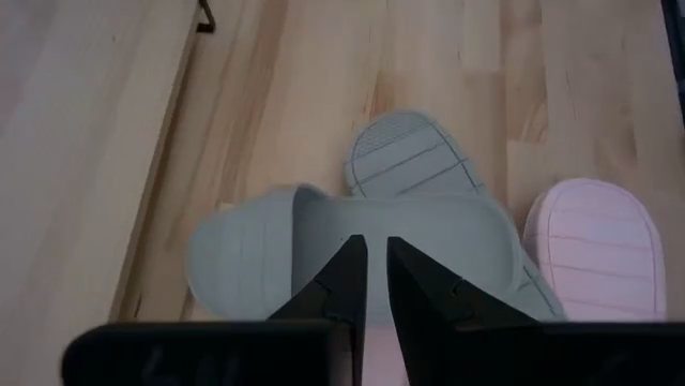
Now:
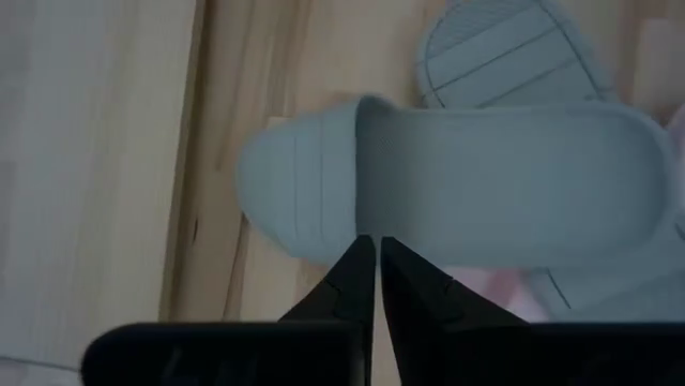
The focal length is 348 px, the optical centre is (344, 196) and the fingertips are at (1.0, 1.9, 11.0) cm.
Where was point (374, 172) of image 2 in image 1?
[307, 244]
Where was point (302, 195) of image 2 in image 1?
[247, 266]
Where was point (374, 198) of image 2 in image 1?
[307, 267]
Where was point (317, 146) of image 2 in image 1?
[261, 224]
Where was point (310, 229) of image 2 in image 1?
[251, 294]
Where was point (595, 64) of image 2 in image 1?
[472, 168]
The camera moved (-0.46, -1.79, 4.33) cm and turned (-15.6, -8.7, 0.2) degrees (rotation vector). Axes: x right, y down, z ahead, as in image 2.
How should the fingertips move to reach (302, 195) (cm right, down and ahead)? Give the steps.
In image 1: (247, 266)
Lens distortion: small
Corrected for the turn = (247, 266) rotated by (15.6, 8.7, -0.2) degrees = (304, 170)
Shift in y = 170 − 195 = -25 px
Pixels from centre = 170 − 196 = -26 px
Depth = (focal length × move down − pixels from centre × move ahead) ÷ shift = (348 × (-1.79) − (-26) × 4.33) ÷ (-25) = (-622.92 − (-112.58)) ÷ (-25) = -510.34 ÷ (-25) = 20.4 cm
Right of the camera = (x − centre x) × depth ÷ focal length = (302 − 344) × 20.4 ÷ 348 = -2.5 cm
Down from the camera = (y − centre y) × depth ÷ focal length = (195 − 196) × 20.4 ÷ 348 = -0.1 cm
From the fingertips = (right, down, depth) − fingertips = (-2.5, -0.1, 20.4) − (1.0, 1.9, 11.0) = (-3.5, -2.0, 9.4) cm
Between the fingers? no
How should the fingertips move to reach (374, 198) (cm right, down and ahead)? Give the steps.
In image 1: (307, 267)
Lens distortion: small
Corrected for the turn = (307, 267) rotated by (15.6, 8.7, -0.2) degrees = (361, 171)
Shift in y = 171 − 198 = -27 px
Pixels from centre = 171 − 196 = -25 px
Depth = (focal length × move down − pixels from centre × move ahead) ÷ shift = (348 × (-1.79) − (-25) × 4.33) ÷ (-27) = (-622.92 − (-108.25)) ÷ (-27) = -514.67 ÷ (-27) = 19.1 cm
Right of the camera = (x − centre x) × depth ÷ focal length = (374 − 344) × 19.1 ÷ 348 = 1.6 cm
Down from the camera = (y − centre y) × depth ÷ focal length = (198 − 196) × 19.1 ÷ 348 = 0.1 cm
From the fingertips = (right, down, depth) − fingertips = (1.6, 0.1, 19.1) − (1.0, 1.9, 11.0) = (0.6, -1.8, 8.1) cm
Between the fingers? no
